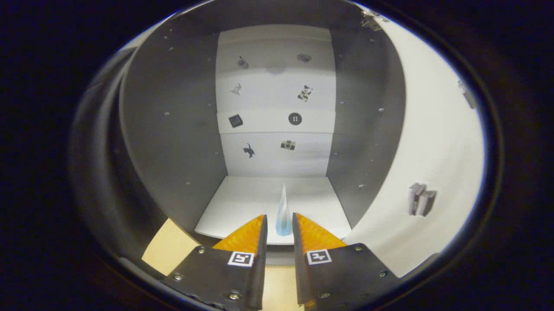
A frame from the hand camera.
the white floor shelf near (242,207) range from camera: 315 mm.
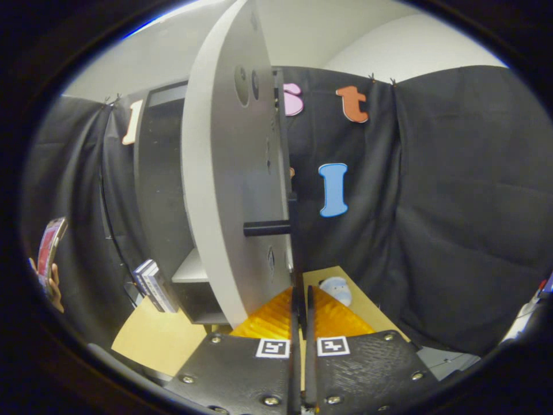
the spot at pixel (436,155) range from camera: 678 mm.
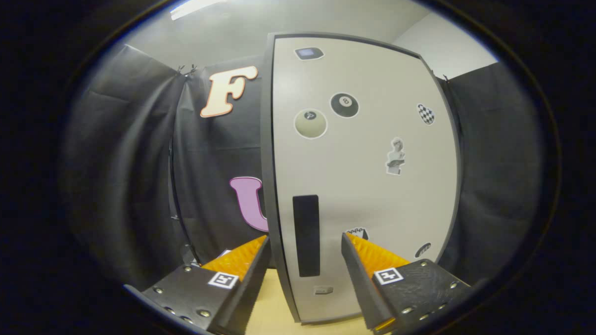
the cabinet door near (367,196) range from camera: 177 mm.
